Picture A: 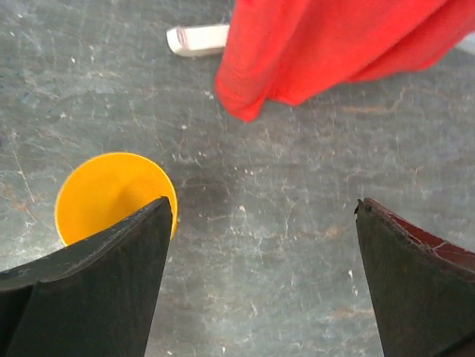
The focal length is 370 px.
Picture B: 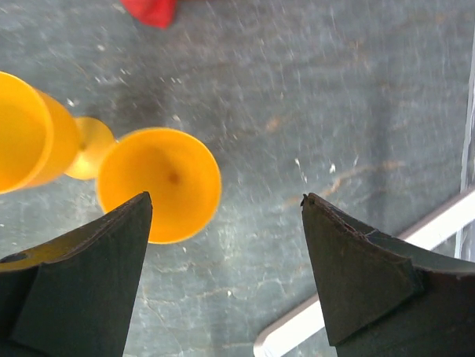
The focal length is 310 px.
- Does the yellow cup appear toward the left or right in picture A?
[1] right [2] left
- [2] left
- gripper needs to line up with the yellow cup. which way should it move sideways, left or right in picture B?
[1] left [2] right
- [1] left
